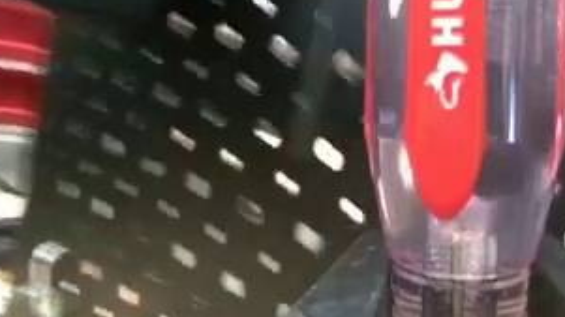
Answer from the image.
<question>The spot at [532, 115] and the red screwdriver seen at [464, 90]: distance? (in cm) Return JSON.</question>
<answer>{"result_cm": 1.0}</answer>
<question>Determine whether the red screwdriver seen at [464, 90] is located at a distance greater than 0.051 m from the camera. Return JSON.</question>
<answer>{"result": true}</answer>
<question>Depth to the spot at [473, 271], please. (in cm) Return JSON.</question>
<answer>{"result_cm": 8.0}</answer>
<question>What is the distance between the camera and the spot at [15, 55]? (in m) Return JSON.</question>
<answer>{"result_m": 3.390}</answer>
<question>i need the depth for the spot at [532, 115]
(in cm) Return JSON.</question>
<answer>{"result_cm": 7.6}</answer>
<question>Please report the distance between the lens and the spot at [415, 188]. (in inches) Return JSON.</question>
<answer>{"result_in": 3.2}</answer>
